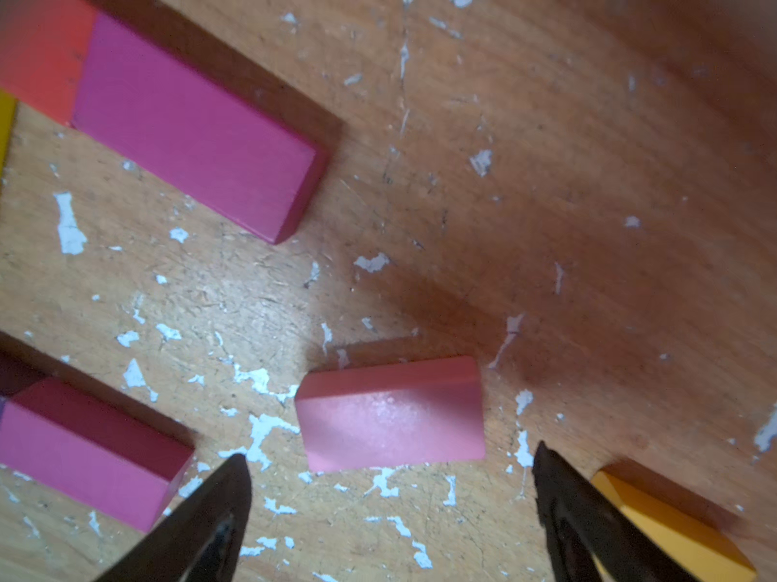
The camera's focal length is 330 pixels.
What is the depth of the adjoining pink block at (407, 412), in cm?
10.9
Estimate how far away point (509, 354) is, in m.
0.12
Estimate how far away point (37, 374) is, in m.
0.12
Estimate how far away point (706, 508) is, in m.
0.14
